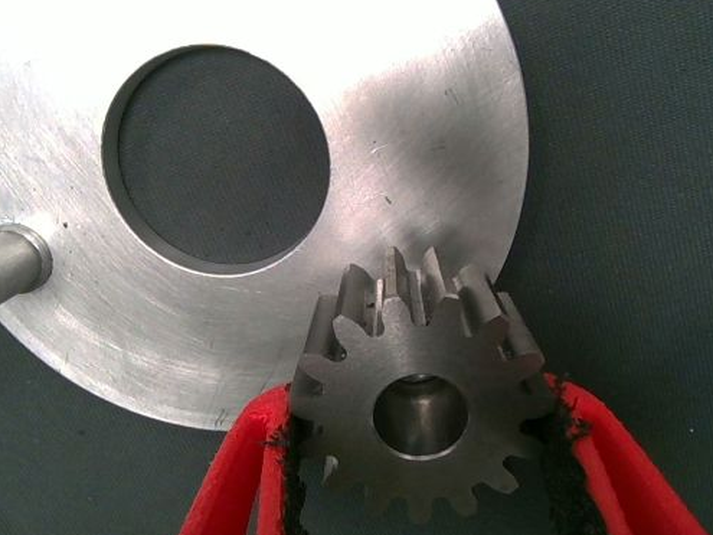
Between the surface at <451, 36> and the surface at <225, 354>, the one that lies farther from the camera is the surface at <225, 354>.
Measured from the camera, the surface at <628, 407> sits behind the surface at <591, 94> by 0.024 m.
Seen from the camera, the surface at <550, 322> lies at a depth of 0.139 m.
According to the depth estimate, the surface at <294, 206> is 0.129 m from the camera.
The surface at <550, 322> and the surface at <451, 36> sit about 0.073 m from each other.
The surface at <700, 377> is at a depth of 0.142 m.
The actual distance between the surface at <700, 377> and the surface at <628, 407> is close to 0.020 m.
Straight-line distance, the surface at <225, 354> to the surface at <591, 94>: 0.104 m.
